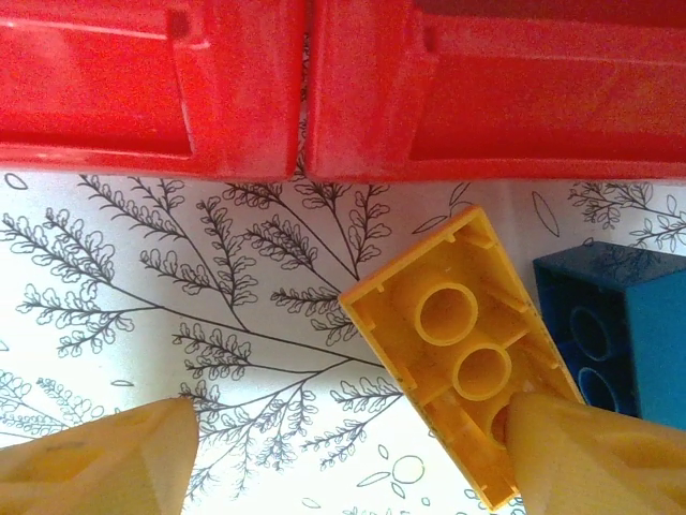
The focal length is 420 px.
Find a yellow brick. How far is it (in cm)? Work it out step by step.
Location: (461, 343)
Endpoints: (415, 406), (541, 318)
Size in the image = √((541 − 415)² + (406 − 318)²) = 154 px
Actual size ≈ 3.3 cm
Distance from the camera = focal length × actual size ÷ size in the image = 420 × 3.3 ÷ 154 = 9.0 cm
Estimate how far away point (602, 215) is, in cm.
11.0
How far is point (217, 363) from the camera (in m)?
0.102
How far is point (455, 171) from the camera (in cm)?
6.9
